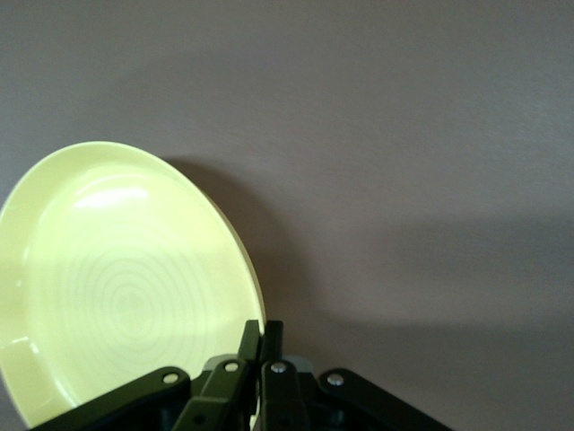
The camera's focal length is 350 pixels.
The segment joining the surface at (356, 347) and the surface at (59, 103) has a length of 231 millimetres.
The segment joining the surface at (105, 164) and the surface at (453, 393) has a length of 221 millimetres.
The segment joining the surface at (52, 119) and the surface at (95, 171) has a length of 62 millimetres.
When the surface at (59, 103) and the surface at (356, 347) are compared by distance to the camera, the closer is the surface at (356, 347).
